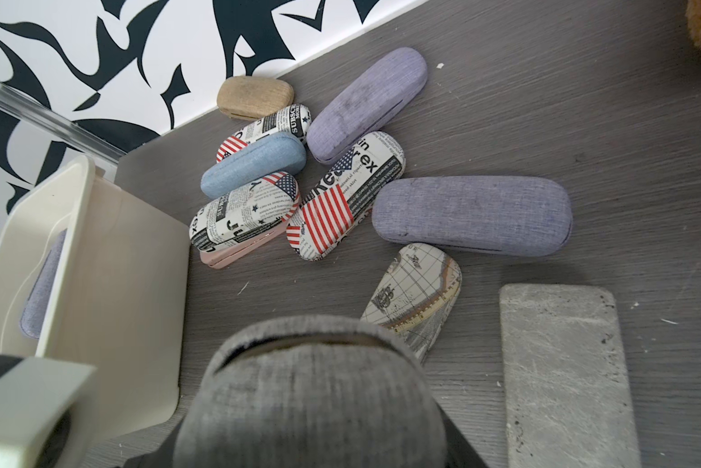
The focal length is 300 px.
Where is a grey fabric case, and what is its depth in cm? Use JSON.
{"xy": [492, 214], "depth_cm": 24.5}
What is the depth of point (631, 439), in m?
0.169
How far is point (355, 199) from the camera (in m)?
0.322
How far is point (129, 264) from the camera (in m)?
0.382
